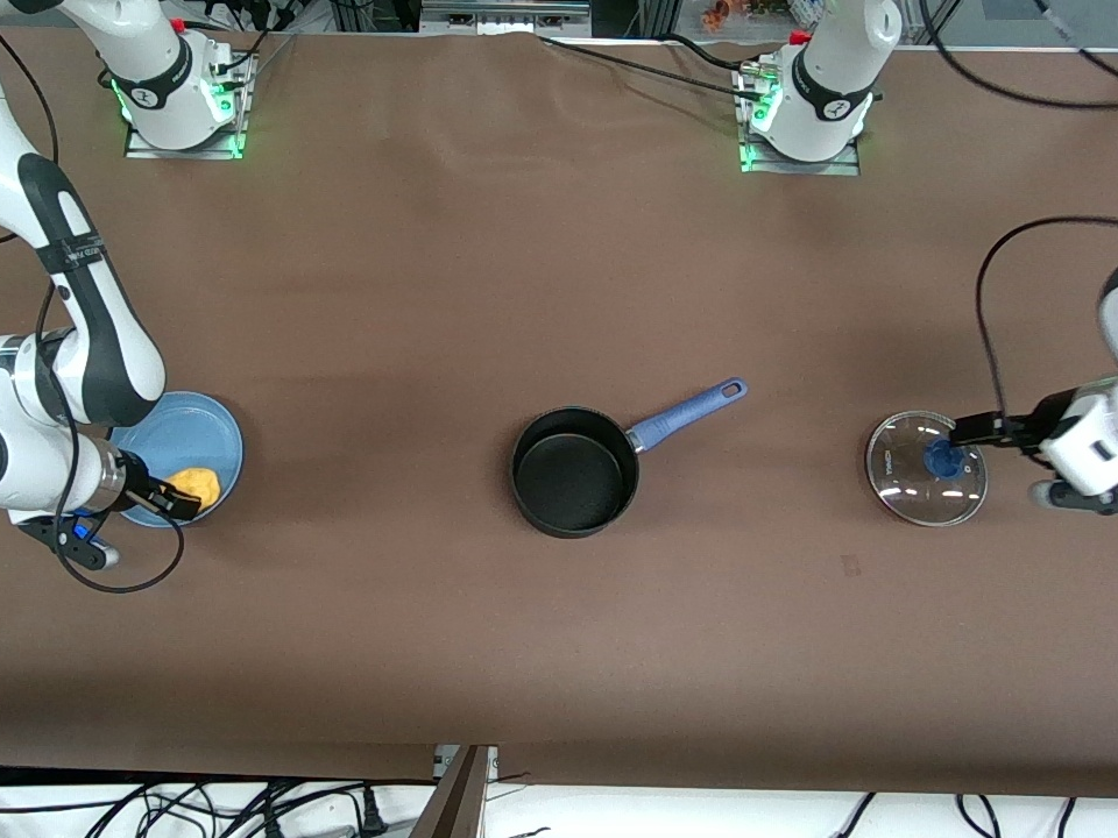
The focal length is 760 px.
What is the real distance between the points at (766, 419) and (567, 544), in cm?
34.8
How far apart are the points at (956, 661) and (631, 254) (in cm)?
72.5
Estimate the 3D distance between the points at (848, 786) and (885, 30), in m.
0.990
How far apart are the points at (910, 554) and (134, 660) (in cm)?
105.6
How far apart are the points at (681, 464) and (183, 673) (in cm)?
73.4
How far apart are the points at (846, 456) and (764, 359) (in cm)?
18.2
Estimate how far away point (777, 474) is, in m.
1.083
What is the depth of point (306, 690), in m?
0.989
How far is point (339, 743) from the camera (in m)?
0.970
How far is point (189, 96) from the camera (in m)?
1.194
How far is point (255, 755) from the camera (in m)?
0.964
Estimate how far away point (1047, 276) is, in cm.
118.8
